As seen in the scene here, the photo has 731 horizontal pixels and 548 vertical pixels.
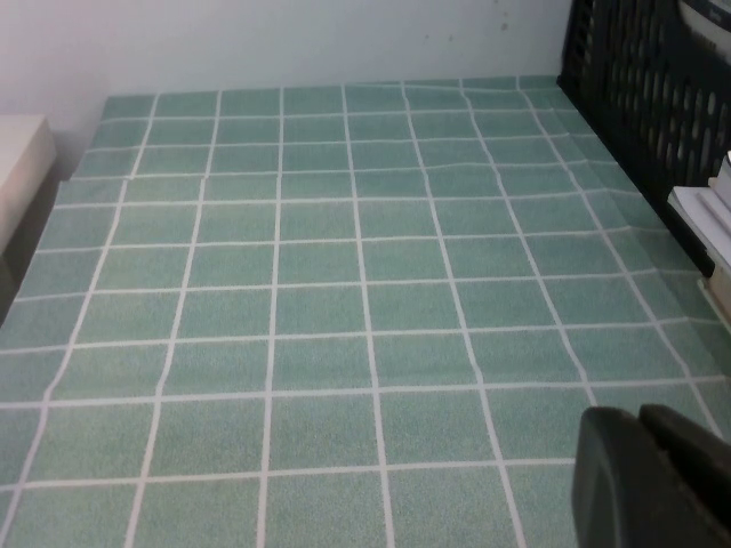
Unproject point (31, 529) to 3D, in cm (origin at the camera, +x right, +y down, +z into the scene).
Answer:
(-13.1, 9.7, 27.4)

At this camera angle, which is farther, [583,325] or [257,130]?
[257,130]

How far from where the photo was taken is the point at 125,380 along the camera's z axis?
334mm

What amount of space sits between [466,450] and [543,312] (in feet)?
0.345

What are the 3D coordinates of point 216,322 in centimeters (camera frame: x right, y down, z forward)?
(-7.9, 2.1, 36.7)

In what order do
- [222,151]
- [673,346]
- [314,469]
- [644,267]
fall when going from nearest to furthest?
[314,469]
[673,346]
[644,267]
[222,151]

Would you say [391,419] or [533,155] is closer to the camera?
[391,419]

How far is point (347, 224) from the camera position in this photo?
1.440 ft

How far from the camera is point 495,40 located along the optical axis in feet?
1.944

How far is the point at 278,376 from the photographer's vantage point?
13.26 inches

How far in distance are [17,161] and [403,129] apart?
281 millimetres

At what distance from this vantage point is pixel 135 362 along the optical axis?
1.128ft

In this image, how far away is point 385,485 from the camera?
290 millimetres

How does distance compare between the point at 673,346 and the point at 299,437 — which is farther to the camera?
the point at 673,346

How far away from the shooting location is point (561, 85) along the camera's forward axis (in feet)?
1.993

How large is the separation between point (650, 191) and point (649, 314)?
124mm

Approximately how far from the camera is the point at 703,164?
0.402 m

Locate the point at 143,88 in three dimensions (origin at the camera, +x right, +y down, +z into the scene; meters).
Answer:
(-0.186, -0.162, 0.584)

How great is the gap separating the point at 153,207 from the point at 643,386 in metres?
0.310

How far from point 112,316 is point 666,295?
0.986 feet

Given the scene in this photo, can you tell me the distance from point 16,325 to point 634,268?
0.340 m

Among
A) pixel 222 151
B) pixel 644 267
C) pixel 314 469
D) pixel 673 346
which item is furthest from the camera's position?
pixel 222 151

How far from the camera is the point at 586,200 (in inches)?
18.17
